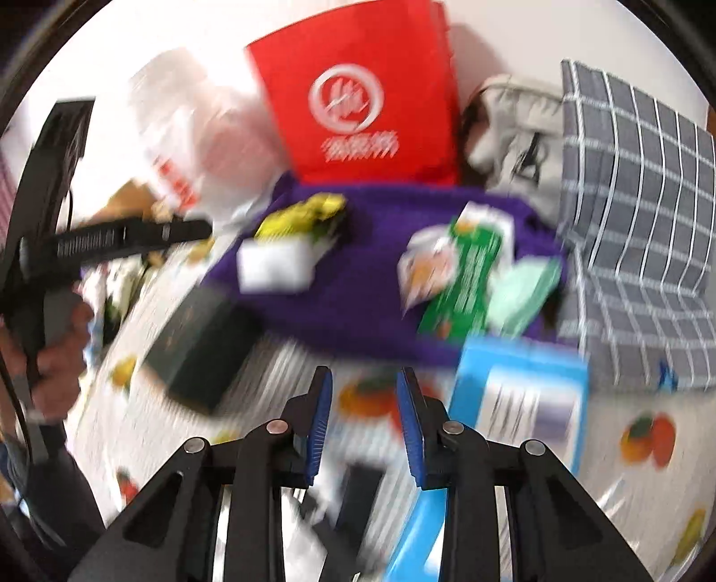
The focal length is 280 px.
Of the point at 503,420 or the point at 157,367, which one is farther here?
the point at 157,367

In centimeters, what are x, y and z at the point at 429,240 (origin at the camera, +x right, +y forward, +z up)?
(6.6, 26.3, 6.3)

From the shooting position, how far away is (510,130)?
8.98 inches

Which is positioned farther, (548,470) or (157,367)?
(157,367)

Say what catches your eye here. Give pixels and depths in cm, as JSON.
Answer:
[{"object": "purple cloth", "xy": [367, 287], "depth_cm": 27.5}, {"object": "blue box", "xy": [519, 399], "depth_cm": 12.9}]

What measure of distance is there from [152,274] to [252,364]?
0.97m

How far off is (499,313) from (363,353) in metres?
0.12

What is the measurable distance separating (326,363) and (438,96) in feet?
0.94

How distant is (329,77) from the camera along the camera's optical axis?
22.8cm

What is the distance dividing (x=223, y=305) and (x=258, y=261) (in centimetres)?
6.9

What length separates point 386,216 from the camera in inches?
13.10

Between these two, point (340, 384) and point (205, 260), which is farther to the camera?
point (205, 260)

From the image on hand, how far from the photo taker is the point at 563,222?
0.657 feet

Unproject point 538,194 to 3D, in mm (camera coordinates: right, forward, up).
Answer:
(194, 244, 122)

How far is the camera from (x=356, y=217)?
0.34 meters

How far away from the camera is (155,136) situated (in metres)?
0.25

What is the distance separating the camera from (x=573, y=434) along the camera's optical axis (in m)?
0.11

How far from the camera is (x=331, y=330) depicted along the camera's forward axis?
0.704ft
